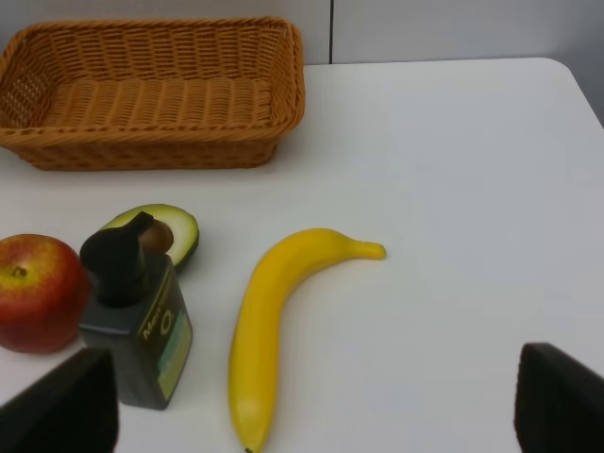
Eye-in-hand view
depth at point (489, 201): 51.8 centimetres
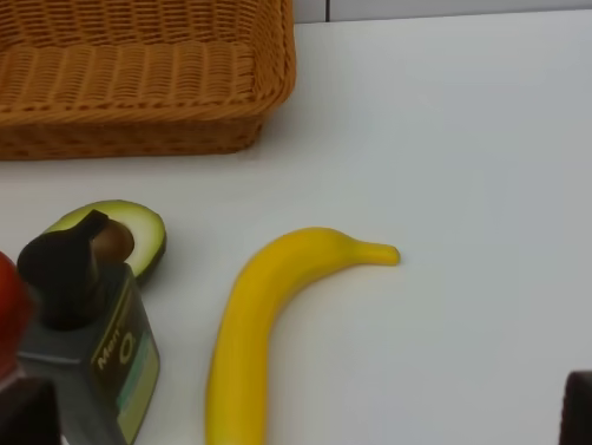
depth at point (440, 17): 67.2 centimetres
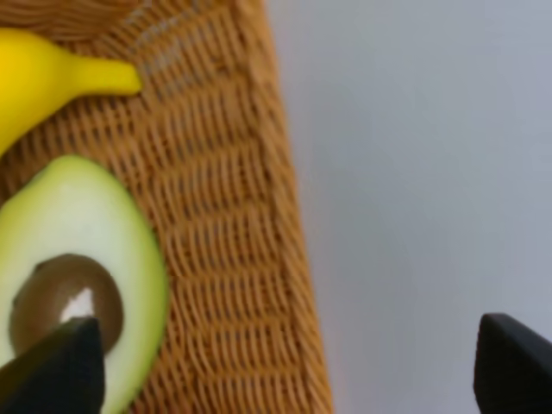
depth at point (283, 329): 22.1 centimetres
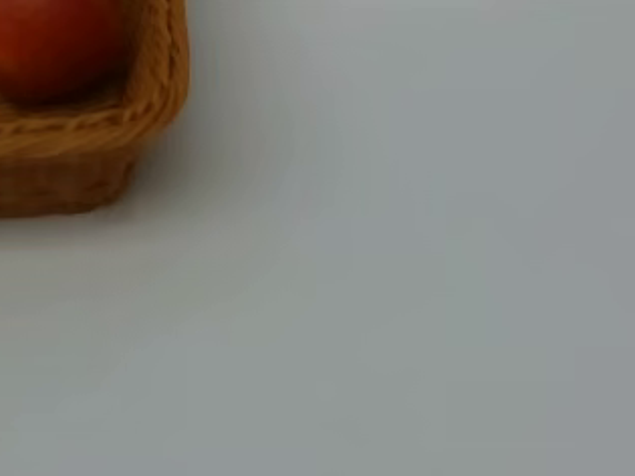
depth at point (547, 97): 60.8 centimetres
